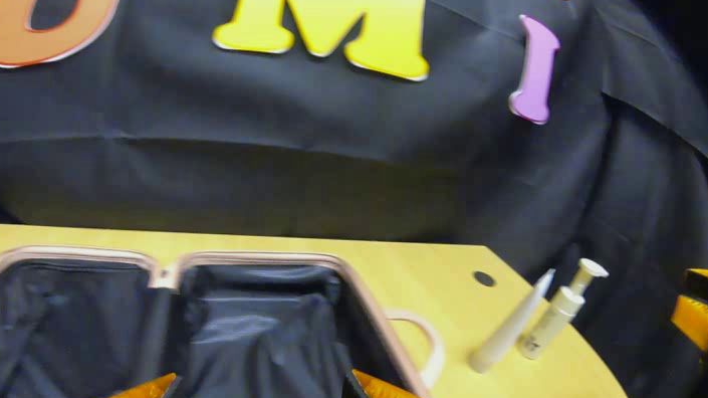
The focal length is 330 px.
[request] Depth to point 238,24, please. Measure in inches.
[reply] Somewhere near 14.1 inches.
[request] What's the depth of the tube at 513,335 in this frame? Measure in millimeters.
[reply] That's 316 millimeters.
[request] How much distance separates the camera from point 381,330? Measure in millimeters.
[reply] Estimated at 282 millimeters.
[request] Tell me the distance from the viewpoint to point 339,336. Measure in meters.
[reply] Its depth is about 0.325 meters.
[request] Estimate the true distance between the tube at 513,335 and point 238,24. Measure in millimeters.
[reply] About 564 millimeters apart.
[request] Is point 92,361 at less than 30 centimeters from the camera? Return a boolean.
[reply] true
